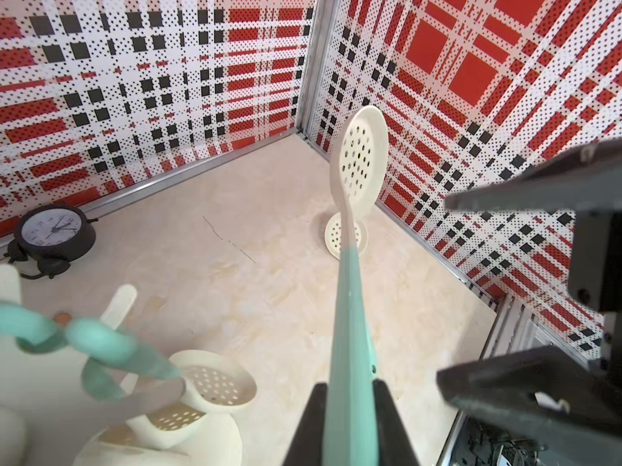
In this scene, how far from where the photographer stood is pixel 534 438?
0.307ft

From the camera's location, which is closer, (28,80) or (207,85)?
(28,80)

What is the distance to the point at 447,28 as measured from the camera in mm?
519

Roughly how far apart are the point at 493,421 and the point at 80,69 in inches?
24.46

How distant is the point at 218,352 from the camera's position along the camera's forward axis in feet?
1.591

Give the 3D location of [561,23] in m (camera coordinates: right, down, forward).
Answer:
(0.394, -0.310, 0.403)

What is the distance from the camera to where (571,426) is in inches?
3.45

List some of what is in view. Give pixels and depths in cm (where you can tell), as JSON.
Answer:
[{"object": "skimmer", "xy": [349, 292]}, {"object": "black alarm clock", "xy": [54, 231], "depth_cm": 51.2}]

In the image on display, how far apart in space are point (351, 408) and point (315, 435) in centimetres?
1.1

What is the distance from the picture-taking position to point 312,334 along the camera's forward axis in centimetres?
52.8

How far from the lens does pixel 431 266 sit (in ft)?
2.209

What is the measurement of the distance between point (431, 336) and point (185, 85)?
68.6cm

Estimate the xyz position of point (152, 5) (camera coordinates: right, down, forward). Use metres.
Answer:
(-0.236, -0.322, 0.469)

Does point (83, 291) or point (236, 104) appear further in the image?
point (236, 104)

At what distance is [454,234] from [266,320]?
51.2 cm

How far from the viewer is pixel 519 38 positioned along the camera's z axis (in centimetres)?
44.7

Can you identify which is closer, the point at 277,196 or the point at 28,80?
the point at 28,80

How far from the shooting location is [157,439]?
25.9cm
